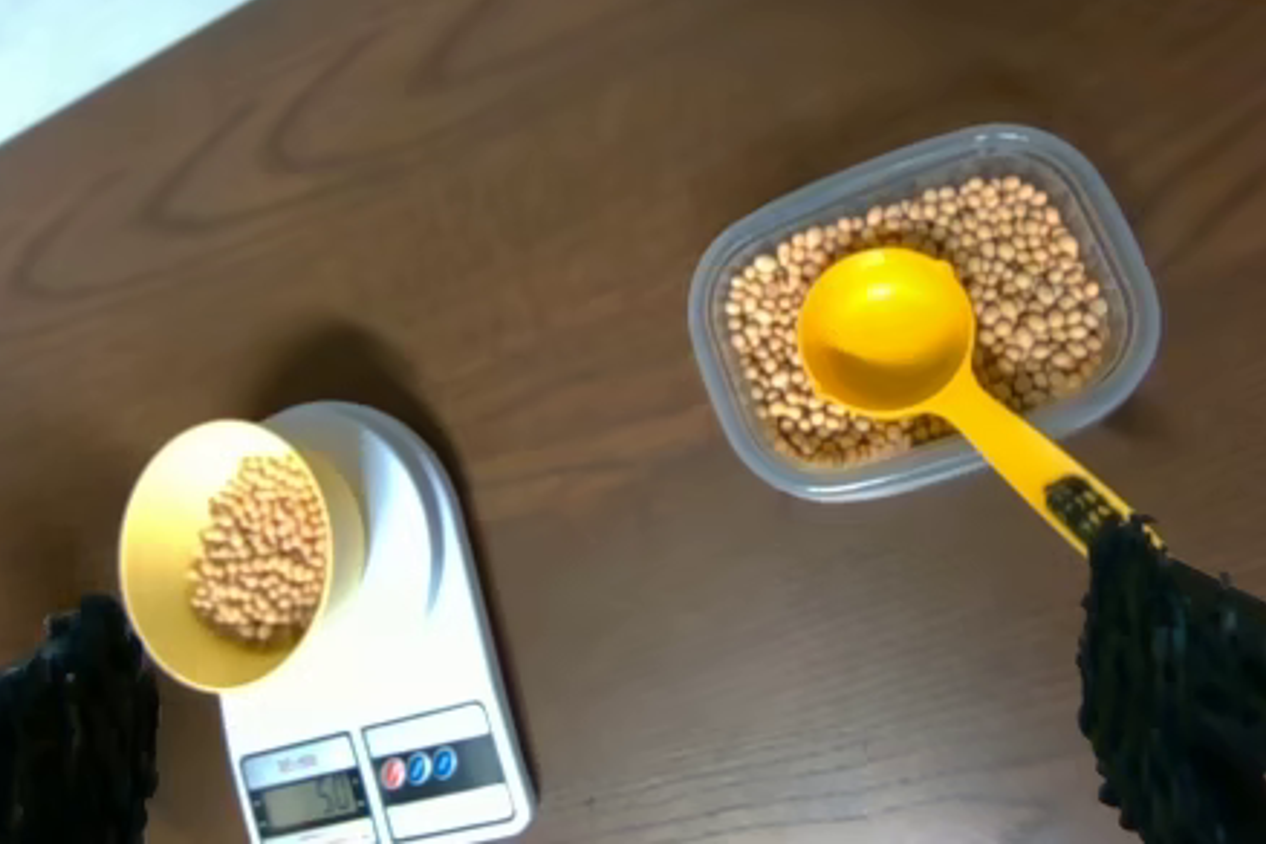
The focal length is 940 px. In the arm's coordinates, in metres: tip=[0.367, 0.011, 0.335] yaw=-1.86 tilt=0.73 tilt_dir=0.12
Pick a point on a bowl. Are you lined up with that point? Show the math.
Bowl: at (215, 666)
Spot straight below the gripper: (847, 569)
Gap right in the picture ~ -0.274 m
Gap up in the picture ~ -0.046 m
Picture right, in the arm's axes = (cos(yaw), sin(yaw)) = (cos(-1.86), sin(-1.86)) = (-0.285, -0.958)
Picture up, in the arm's axes = (-sin(yaw), cos(yaw)) = (0.958, -0.285)
Move = gap right * picture right + gap up * picture up = -0.274 * (-0.285, -0.958) + (-0.046) * (0.958, -0.285) = (0.034, 0.276) m
Target = tip + move = (0.367, 0.011) + (0.034, 0.276) = (0.401, 0.287) m
Length of the move = sqrt(0.034**2 + 0.276**2) = 0.278 m
Lined up (within 0.02 m)? 0.278 >= 0.02, so no
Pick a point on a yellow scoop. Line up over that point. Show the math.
Yellow scoop: at (888, 313)
Spot straight below the gripper: (847, 569)
Gap right in the picture ~ 0.026 m
Gap up in the picture ~ 0.099 m
Picture right, in the arm's axes = (cos(yaw), sin(yaw)) = (cos(-1.86), sin(-1.86)) = (-0.285, -0.958)
Picture up, in the arm's axes = (-sin(yaw), cos(yaw)) = (0.958, -0.285)
Move = gap right * picture right + gap up * picture up = 0.026 * (-0.285, -0.958) + 0.099 * (0.958, -0.285) = (0.087, -0.053) m
Target = tip + move = (0.367, 0.011) + (0.087, -0.053) = (0.454, -0.042) m
Length of the move = sqrt(0.087**2 + (-0.053)**2) = 0.102 m
Lined up to begin with (within 0.02 m)? 0.102 >= 0.02, so no
